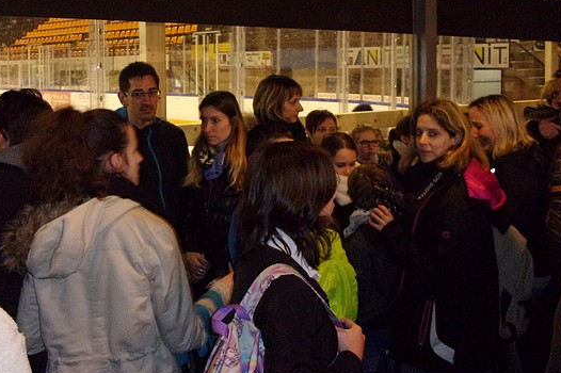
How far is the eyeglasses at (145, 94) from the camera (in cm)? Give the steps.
Endpoints: (130, 94), (160, 93)
Physical size ≈ 12.5 cm
Apparent size = √((160 − 130)² + (94 − 93)²) = 30 px
Focal length ≈ 690 px
Distance from the camera = focal length × physical size / apparent size = 690 × 12.5 / 30 = 287.5 cm
